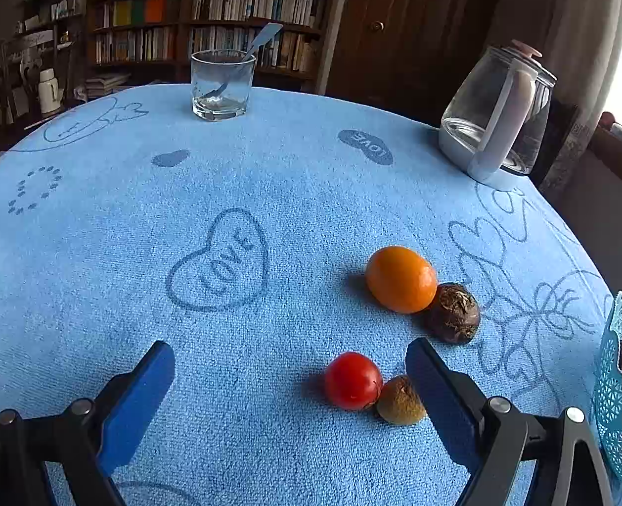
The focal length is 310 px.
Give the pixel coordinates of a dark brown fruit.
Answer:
(454, 313)

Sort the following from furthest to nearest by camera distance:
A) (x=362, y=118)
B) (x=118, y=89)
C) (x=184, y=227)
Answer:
(x=118, y=89), (x=362, y=118), (x=184, y=227)

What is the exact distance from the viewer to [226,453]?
0.341 feet

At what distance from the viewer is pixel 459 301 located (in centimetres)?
16.3

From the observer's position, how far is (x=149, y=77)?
152.8 cm

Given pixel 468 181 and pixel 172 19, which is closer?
pixel 468 181

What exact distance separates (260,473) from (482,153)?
359 millimetres

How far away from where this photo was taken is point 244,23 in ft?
4.06

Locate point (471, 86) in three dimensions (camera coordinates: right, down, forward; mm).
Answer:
(224, -227, 330)

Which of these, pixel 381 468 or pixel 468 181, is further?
pixel 468 181

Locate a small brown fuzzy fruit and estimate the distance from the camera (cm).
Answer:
(400, 408), 11.9 cm

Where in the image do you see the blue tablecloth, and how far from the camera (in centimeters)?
[96, 277], 14.3 centimeters

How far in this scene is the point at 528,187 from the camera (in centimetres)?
39.2

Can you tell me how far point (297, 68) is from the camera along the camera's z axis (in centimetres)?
140.5

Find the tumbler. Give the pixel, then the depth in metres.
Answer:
(222, 86), 0.290 metres

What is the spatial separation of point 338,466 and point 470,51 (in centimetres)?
190.0

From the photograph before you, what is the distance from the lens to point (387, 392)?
4.92 inches

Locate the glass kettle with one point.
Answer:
(491,128)

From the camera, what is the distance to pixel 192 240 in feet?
0.59

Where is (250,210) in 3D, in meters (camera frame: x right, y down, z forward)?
(-0.042, -0.030, 0.208)

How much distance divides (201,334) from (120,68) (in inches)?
87.56

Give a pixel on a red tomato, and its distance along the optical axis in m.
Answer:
[351, 381], 0.121 m

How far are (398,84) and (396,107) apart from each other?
0.471 feet
